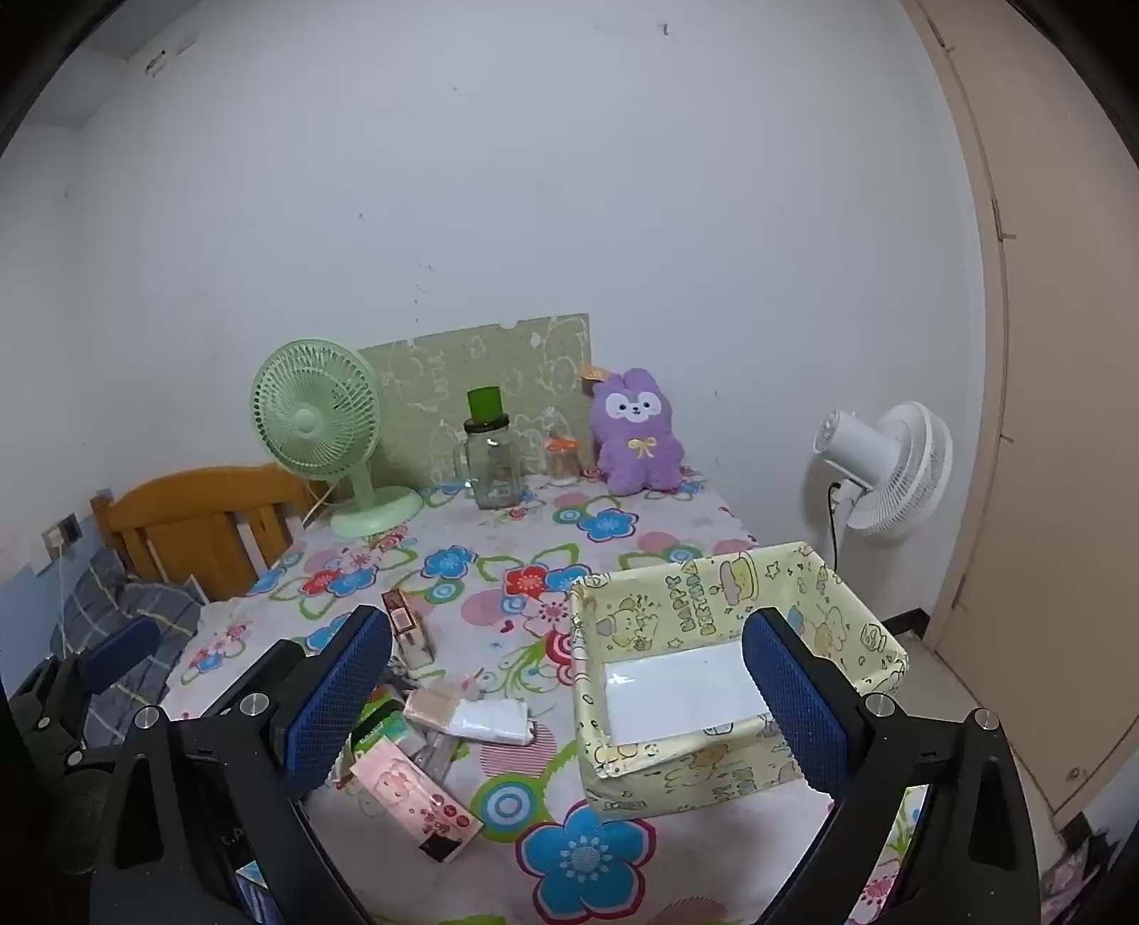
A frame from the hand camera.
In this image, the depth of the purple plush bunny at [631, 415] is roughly 26.6 inches.
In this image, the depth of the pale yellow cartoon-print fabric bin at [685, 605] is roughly 12.6 inches.
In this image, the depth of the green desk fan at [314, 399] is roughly 20.5 inches.
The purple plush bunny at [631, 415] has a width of 4.7 inches.
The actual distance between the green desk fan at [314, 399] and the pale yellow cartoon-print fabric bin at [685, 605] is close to 20.6 inches.
